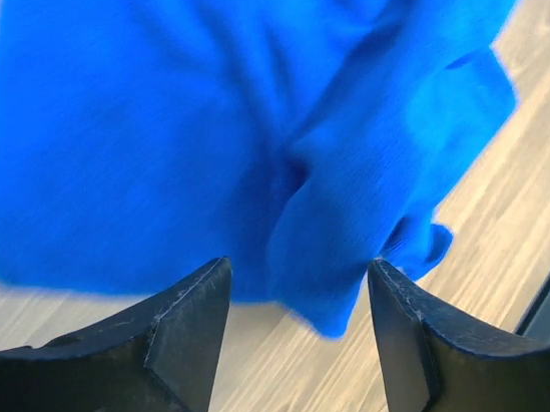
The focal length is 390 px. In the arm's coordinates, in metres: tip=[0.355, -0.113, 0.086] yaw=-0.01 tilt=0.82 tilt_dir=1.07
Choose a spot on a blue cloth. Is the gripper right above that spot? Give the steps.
Blue cloth: pixel (286, 124)
Spot straight below the gripper: (277, 252)
Error right in the picture ≈ 0.016 m
Error up in the picture ≈ 0.055 m
Picture right, in the arm's axes = (cos(yaw), sin(yaw)) = (cos(-0.01), sin(-0.01)) = (1.000, -0.010)
Picture up, in the arm's axes = (-sin(yaw), cos(yaw)) = (0.010, 1.000)
Move = error right × picture right + error up × picture up = 0.016 × (1.000, -0.010) + 0.055 × (0.010, 1.000) = (0.017, 0.055) m
New position = tip + move = (0.355, -0.113) + (0.017, 0.055) = (0.372, -0.058) m
Distance to move = √(0.017² + 0.055²) = 0.058 m
Lined up (within 0.02 m)? 0.058 ≥ 0.02, so no
